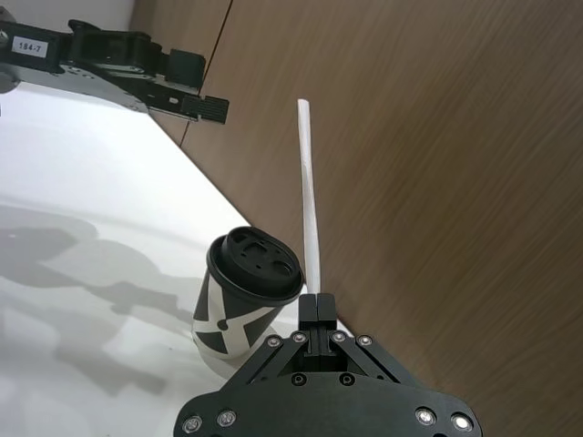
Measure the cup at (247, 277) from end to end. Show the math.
Physical size ≈ 12.3 cm
Edges: (193, 339), (280, 241)
Size in pixels = √((280 - 193)² + (339 - 241)²) = 131 px
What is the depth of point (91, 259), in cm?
37.0
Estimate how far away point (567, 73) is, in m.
0.31
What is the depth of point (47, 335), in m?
0.28
